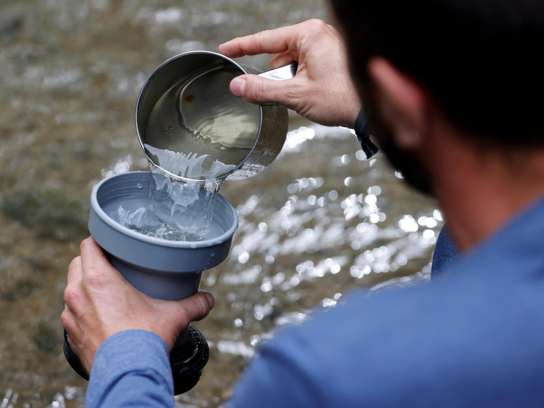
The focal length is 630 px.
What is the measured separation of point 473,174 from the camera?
2.28 ft

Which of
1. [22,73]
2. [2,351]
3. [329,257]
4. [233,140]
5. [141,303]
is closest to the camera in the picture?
[141,303]

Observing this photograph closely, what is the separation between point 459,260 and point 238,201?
1.96 metres

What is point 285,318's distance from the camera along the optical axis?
250cm

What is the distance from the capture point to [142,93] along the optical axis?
1363mm

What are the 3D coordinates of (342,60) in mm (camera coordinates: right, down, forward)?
(167, -341, 1490)

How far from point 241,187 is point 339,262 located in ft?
2.35

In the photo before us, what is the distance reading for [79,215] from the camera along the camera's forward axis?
9.80ft

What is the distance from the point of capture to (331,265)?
8.96 ft

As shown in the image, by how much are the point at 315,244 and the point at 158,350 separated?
1.87 m

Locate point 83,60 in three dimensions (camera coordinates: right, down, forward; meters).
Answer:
(-1.29, -0.98, 4.31)

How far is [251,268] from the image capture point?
2717mm

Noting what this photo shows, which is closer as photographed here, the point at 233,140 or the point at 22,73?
the point at 233,140

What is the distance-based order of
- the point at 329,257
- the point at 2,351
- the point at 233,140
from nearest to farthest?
the point at 233,140, the point at 2,351, the point at 329,257

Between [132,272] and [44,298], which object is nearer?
[132,272]

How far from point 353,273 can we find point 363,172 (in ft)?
2.58

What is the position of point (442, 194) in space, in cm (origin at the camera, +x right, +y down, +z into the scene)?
(20, -1, 75)

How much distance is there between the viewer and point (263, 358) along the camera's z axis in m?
0.66

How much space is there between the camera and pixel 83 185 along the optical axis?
10.5 ft

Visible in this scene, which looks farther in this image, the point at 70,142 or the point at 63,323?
the point at 70,142

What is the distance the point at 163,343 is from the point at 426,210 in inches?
86.0

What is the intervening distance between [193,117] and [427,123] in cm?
83

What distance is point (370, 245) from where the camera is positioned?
2.84 meters
